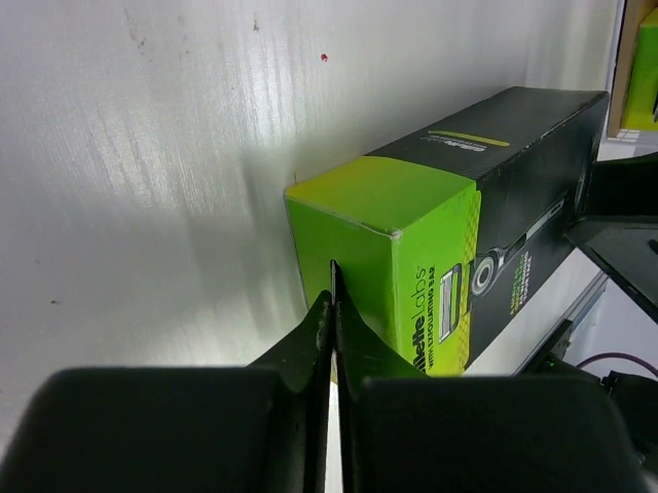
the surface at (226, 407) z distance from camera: 3.2cm.
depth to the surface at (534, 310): 43.6cm.
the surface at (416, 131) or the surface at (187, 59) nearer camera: The surface at (187, 59).
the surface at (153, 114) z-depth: 11.3cm.
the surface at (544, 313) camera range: 47.1cm.
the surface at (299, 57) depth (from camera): 14.0cm.
